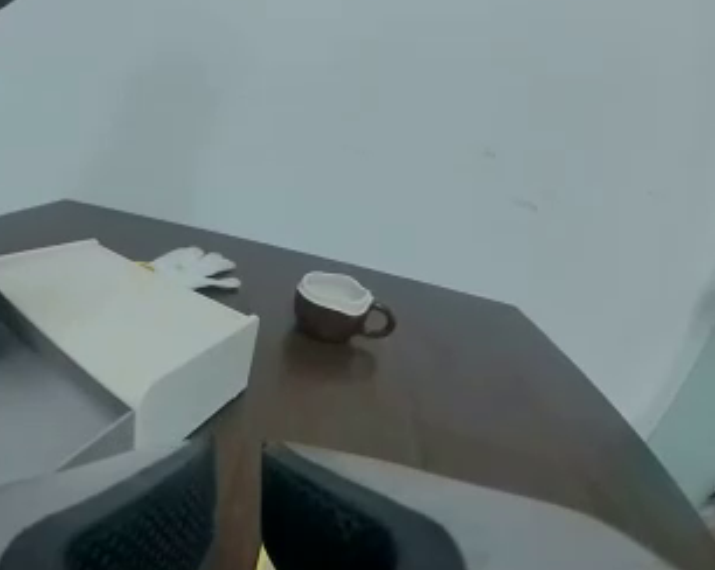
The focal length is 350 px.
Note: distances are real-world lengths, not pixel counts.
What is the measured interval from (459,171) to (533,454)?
624mm

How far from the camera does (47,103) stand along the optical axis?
0.642 m

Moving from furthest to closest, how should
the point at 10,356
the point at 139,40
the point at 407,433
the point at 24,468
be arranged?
the point at 139,40 > the point at 407,433 > the point at 10,356 > the point at 24,468

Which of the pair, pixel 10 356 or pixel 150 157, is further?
pixel 150 157

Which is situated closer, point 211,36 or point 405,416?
point 405,416

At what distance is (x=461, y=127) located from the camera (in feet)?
2.611

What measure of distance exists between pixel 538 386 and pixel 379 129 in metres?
0.590

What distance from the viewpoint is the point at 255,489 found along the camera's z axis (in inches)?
9.64

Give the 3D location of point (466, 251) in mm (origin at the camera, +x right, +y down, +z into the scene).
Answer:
(266, -80, 898)

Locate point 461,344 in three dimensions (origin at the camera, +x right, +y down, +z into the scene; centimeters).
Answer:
(17.6, 9.9, 62.1)

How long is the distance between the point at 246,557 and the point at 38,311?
25.2 centimetres

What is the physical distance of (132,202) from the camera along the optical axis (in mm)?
769

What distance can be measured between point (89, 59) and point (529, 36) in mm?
1084

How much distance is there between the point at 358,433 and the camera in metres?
0.345

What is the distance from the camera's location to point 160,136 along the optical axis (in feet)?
2.371

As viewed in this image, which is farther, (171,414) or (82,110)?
(82,110)

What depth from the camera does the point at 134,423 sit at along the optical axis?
185mm

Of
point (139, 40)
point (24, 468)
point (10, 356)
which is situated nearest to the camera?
point (24, 468)

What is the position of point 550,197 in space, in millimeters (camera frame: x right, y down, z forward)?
(482, -204, 873)

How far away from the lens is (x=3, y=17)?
516mm

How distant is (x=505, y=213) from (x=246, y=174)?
0.629 meters

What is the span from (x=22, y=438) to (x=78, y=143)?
87.1 centimetres

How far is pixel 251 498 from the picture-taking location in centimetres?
23.6
